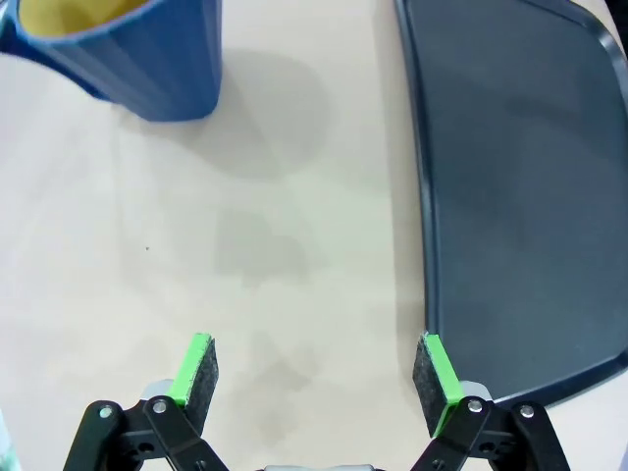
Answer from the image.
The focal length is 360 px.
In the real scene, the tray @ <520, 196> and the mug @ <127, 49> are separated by 234 millimetres, point to point.
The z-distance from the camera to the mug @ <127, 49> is 87 millimetres.
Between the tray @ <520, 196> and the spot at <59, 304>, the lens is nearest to the spot at <59, 304>.
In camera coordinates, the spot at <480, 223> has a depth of 207 millimetres.
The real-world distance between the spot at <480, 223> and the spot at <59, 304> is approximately 271 millimetres.
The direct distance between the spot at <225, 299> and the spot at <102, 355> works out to 89 millimetres.
